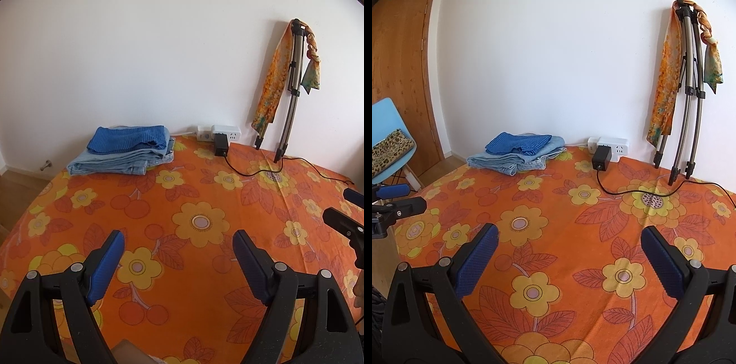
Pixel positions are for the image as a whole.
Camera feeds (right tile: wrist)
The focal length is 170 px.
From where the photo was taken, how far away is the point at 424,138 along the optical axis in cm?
130.5

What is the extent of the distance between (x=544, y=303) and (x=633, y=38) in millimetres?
622

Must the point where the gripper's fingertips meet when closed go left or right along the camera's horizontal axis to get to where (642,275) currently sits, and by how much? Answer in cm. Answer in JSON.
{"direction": "right", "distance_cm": 11.7}

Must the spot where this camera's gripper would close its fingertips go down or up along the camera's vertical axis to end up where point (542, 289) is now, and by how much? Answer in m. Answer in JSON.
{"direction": "down", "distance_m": 0.120}

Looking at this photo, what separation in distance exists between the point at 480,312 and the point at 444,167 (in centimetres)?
161.2

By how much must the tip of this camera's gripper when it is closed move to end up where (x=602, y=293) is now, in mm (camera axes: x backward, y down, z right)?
(-67, 123, 51)

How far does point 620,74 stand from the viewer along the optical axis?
0.403 m

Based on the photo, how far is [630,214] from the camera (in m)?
0.320

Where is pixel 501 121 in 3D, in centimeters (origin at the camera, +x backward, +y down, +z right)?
(-83.0, -30.9, -27.4)

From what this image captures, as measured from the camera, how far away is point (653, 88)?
368 mm

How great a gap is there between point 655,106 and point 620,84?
0.125m

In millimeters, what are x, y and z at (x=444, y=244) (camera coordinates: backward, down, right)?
(-280, 127, -223)

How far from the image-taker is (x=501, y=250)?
0.899ft

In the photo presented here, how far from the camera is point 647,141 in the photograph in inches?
18.00

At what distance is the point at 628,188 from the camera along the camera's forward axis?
392 mm

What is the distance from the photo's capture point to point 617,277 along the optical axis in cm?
21.4

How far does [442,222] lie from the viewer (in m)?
0.337

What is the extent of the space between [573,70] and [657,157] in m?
0.388

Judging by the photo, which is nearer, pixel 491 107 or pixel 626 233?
pixel 626 233

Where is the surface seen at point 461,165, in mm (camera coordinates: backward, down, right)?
(-1383, -142, -834)

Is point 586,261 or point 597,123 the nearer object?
point 586,261

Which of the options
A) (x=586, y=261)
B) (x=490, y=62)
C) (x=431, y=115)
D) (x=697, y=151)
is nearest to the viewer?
(x=586, y=261)

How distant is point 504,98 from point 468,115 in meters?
0.468

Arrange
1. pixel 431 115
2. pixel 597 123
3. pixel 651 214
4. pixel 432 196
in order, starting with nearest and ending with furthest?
pixel 651 214 → pixel 432 196 → pixel 597 123 → pixel 431 115

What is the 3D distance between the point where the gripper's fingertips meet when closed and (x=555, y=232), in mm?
183

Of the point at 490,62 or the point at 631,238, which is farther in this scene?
the point at 490,62

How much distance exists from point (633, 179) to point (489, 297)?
0.419 meters
